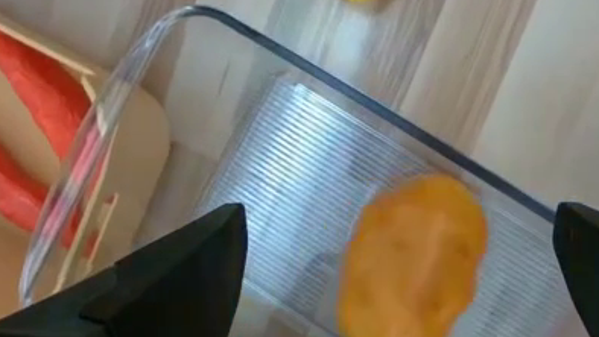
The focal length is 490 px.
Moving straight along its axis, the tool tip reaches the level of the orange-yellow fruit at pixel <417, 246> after 90 mm.
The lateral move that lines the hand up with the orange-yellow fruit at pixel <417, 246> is 16 mm to the right.
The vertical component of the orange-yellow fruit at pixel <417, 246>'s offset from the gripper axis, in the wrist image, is 60 mm down.
